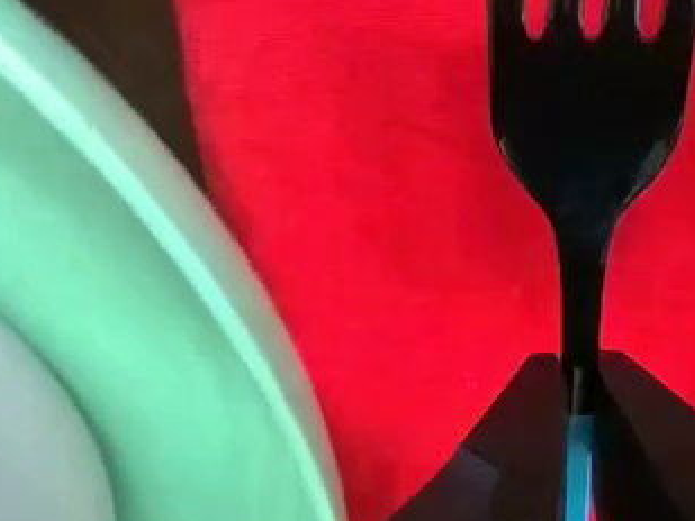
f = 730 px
How far does the napkin near <376, 187> sit from the plate near <37, 254>?
A. 1.3 inches
B. 2.9 inches

B

How far does the fork near <590, 75> sit from pixel <86, 367>?
A. 5.1 inches
B. 8.4 inches

A

How far does pixel <527, 270> sit from pixel <360, 28>?
A. 0.4 inches
B. 1.9 inches
C. 0.9 inches

B

How far does pixel <444, 34> sit from pixel <486, 317>?
A. 10.7 inches
B. 3.6 inches
C. 2.1 inches
D. 6.2 inches

C

How far does pixel <115, 515> sit from pixel <329, 351>?
A. 5.7 inches
B. 3.0 inches

B

